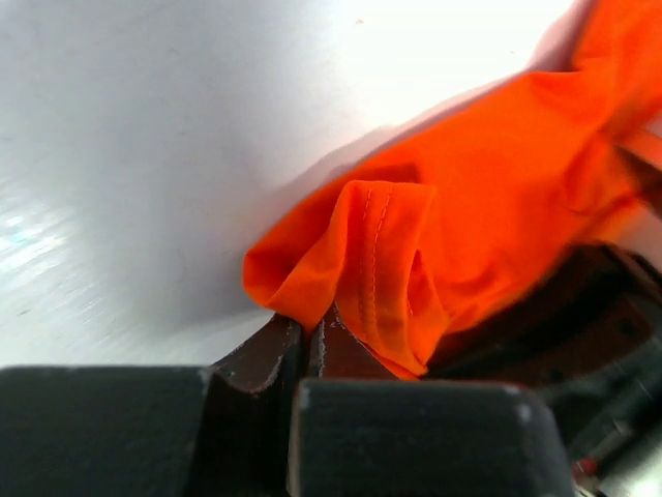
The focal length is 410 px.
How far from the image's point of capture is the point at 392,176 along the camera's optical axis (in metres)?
0.141

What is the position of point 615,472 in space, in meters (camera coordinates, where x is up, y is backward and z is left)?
(-0.102, -0.184, -0.132)

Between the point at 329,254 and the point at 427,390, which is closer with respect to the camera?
the point at 427,390

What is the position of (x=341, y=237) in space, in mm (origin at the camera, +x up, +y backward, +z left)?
(4, -130, -4)

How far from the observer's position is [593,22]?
146 mm

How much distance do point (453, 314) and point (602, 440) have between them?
3.38 inches

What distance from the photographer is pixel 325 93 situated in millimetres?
114

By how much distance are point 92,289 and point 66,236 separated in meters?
0.018

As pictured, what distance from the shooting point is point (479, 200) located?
0.545ft

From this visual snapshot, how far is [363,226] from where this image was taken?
0.137 metres

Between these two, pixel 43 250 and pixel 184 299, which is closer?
pixel 43 250

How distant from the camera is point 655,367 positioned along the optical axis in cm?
15.3

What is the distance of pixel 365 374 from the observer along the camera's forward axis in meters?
0.077

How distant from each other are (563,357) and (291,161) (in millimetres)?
140

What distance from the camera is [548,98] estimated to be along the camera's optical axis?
0.155 meters

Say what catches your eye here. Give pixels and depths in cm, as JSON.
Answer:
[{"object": "orange t-shirt", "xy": [486, 197], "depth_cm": 16.7}]

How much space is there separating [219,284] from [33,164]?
60 mm

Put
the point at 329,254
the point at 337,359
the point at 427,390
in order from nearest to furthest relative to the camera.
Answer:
the point at 427,390, the point at 337,359, the point at 329,254
